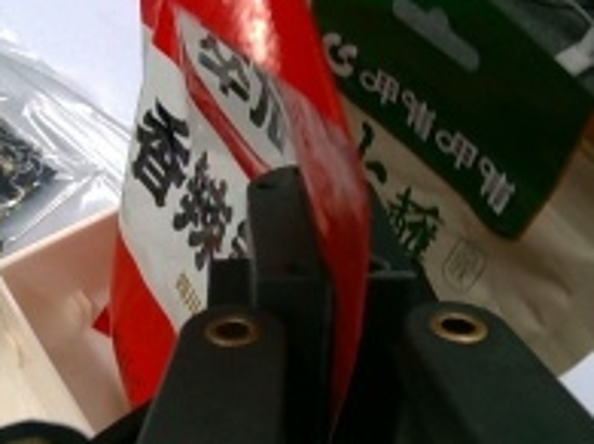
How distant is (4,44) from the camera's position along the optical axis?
0.33 m

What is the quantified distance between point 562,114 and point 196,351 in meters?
0.09

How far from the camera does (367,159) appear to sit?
17.3 centimetres

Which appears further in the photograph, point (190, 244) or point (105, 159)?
point (105, 159)

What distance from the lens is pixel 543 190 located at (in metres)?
0.14

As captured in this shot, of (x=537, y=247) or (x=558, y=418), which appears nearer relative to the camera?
(x=558, y=418)

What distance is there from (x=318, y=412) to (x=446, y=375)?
0.80 inches

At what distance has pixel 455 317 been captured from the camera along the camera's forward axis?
7.4 centimetres

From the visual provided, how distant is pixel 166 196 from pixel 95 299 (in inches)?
3.25

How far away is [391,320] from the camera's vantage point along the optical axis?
0.08 meters

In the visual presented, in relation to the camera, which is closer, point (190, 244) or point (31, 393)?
point (190, 244)

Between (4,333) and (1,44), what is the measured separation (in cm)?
18.0

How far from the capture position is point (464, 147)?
14.6 cm

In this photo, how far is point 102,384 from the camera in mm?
238

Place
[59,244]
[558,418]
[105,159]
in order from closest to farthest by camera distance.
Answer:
[558,418] < [59,244] < [105,159]

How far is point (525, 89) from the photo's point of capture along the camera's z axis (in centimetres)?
13.0

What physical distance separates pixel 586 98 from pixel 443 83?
31 millimetres

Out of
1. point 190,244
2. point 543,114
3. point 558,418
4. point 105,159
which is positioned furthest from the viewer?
point 105,159

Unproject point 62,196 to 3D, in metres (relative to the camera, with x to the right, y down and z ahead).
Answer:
(-0.099, -0.011, 0.273)

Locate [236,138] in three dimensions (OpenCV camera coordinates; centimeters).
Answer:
(-1.4, -1.9, 14.4)

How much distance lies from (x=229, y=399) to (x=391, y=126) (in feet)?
0.36

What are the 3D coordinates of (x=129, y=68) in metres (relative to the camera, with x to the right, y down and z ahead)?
(-0.090, -0.082, 0.344)

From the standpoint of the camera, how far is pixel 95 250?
0.752 feet
